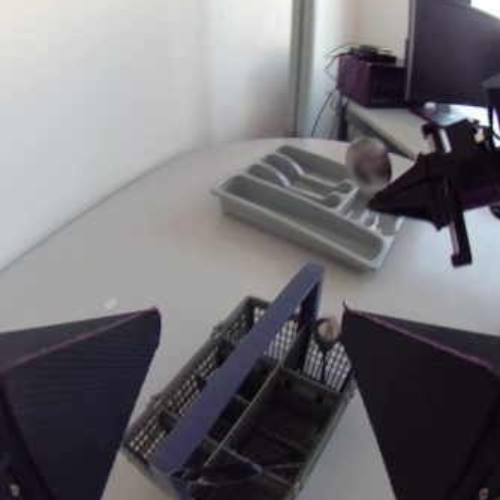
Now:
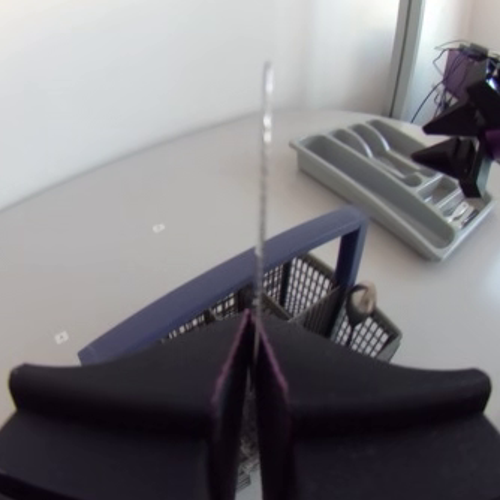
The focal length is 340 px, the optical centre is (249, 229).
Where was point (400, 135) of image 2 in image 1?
[309, 156]
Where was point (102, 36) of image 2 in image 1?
[13, 113]
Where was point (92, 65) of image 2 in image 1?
[7, 145]
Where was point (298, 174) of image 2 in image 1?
[223, 217]
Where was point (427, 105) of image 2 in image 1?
[325, 112]
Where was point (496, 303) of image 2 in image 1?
[433, 291]
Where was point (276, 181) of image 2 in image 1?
[206, 229]
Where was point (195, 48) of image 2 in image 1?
[102, 109]
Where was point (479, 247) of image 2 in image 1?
[406, 246]
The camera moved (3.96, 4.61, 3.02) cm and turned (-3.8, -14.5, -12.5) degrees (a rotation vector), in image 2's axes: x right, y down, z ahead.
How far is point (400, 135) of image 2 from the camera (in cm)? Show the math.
In image 1: (309, 156)
Lens distortion: too large to triangulate
Estimated depth ≈ 71.1 cm
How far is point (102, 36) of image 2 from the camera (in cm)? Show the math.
In image 1: (13, 113)
Lens distortion: too large to triangulate
Estimated depth ≈ 54.1 cm
